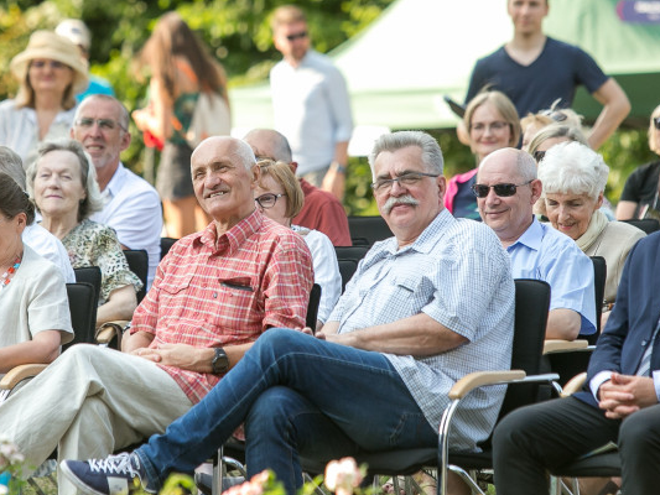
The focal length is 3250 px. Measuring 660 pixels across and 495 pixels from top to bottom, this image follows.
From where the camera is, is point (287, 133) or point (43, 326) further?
point (287, 133)

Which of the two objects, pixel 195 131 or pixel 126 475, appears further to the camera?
pixel 195 131

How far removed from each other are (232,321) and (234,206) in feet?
1.48

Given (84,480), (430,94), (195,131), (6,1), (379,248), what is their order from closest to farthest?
(84,480) → (379,248) → (195,131) → (430,94) → (6,1)

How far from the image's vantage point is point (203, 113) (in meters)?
18.3

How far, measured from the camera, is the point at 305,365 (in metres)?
9.81

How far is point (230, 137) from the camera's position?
1120 cm

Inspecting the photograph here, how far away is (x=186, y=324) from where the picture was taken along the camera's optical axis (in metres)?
10.9

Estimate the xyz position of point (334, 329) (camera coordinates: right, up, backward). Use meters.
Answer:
(0.02, -0.28, -11.13)

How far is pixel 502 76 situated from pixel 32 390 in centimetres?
754

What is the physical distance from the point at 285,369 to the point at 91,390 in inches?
27.1

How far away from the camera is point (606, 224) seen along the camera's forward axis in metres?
12.4

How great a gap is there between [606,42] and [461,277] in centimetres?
1641

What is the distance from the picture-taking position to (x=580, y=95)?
2511 cm

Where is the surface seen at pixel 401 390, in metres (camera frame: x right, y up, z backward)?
(0.22, -0.44, -10.05)

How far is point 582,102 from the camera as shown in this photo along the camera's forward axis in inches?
998

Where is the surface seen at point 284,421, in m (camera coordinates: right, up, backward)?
(-0.14, -0.52, -9.71)

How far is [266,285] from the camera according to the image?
1077 cm

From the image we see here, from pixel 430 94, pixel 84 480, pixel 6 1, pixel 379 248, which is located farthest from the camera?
pixel 6 1

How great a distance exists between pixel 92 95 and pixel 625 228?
3921 mm

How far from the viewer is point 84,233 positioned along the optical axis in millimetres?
12966

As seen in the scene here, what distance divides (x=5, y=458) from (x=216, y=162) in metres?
2.74
